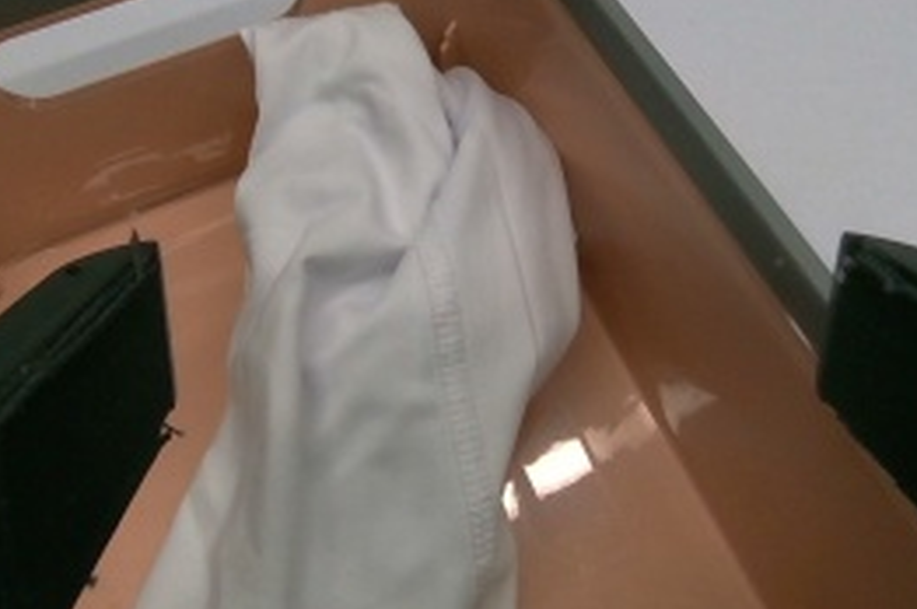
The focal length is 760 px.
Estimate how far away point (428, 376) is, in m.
0.143
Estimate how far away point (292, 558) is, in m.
0.131
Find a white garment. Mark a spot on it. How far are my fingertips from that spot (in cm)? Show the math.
Where the fingertips would meet: at (481, 278), depth ≈ 11.4 cm
White garment: at (341, 547), depth ≈ 13.3 cm
Forward = object depth - fingertip depth = 13.3 - 11.4 = 1.9 cm
Right of the fingertips ≈ -2.3 cm
Down from the fingertips ≈ 4.9 cm
Straight-line distance = √(forward² + right² + down²) = √(1.9² + (-2.3)² + 4.9²) = 5.7 cm
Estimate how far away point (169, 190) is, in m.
0.243
